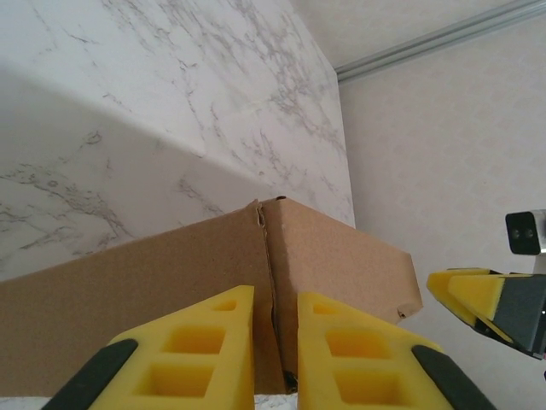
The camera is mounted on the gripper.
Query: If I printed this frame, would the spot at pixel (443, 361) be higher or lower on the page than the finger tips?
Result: lower
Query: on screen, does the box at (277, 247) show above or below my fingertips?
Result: above
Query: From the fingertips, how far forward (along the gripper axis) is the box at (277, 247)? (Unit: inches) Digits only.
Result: 0.5
